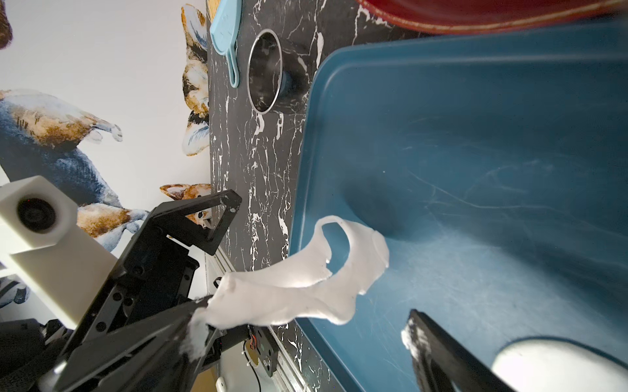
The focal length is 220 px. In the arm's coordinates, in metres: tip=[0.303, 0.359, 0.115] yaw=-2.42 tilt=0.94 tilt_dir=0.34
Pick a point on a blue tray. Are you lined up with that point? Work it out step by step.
Blue tray: pixel (465, 139)
Spot straight below the gripper: (414, 263)
Error right in the picture ≈ 0.023 m
Error up in the picture ≈ 0.077 m
Picture right, in the arm's axes = (cos(yaw), sin(yaw)) = (cos(-2.42), sin(-2.42)) = (-0.751, -0.661)
Picture up, in the arm's axes = (-sin(yaw), cos(yaw)) = (0.661, -0.751)
Move = error right × picture right + error up × picture up = 0.023 × (-0.751, -0.661) + 0.077 × (0.661, -0.751) = (0.034, -0.073) m
New position = tip + move = (0.303, 0.359) + (0.034, -0.073) = (0.337, 0.286) m
Distance to move = √(0.034² + (-0.073)²) = 0.081 m
Lined up (within 0.02 m)? 0.081 ≥ 0.02, so no
